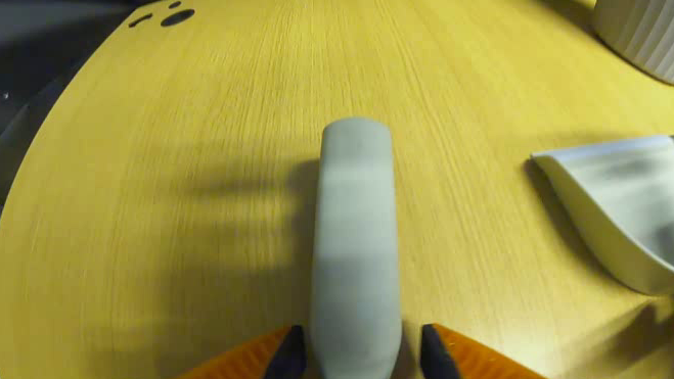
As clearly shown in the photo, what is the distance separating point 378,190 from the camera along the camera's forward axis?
0.137 m

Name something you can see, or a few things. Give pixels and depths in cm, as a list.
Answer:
- broom (355, 241): 12.4 cm
- desktop (193, 149): 24.7 cm

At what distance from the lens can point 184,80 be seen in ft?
0.987

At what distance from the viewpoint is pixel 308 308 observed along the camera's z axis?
6.93 inches

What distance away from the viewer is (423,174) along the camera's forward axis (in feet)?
0.712

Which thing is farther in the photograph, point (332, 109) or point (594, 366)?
point (332, 109)

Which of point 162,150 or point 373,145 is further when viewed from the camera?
point 162,150

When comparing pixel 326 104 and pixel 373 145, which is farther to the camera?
pixel 326 104

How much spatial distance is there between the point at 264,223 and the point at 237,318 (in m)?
0.071

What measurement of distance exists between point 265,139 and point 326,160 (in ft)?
0.369

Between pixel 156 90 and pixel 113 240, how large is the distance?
7.43 inches

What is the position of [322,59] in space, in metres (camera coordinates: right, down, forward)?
(-0.015, -0.143, 0.295)

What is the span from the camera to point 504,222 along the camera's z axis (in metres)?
0.192

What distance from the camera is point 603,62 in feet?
0.927

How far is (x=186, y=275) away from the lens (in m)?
0.190

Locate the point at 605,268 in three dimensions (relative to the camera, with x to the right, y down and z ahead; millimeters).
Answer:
(181, 62, 160)

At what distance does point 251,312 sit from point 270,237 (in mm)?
55

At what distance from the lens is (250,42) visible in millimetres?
327
